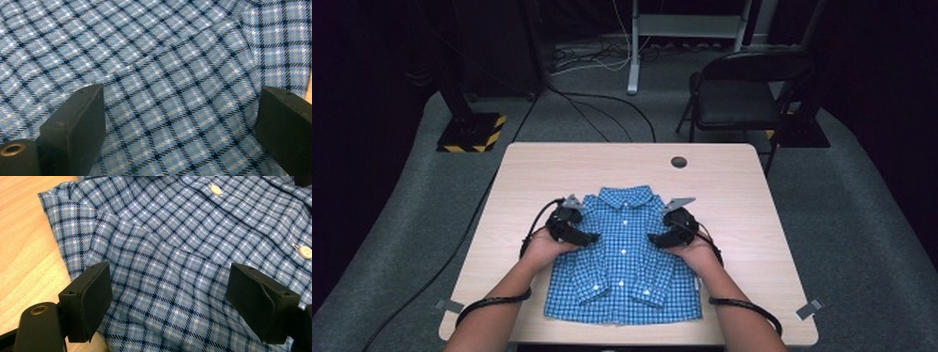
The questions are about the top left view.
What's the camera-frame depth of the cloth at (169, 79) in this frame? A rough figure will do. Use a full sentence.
The camera depth at the cloth at (169, 79) is 4 inches.
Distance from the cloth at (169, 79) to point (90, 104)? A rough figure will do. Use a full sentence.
The distance of point (90, 104) from the cloth at (169, 79) is about 2 inches.
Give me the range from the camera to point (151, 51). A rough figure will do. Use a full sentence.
Point (151, 51) has a depth from the camera of 5 inches.
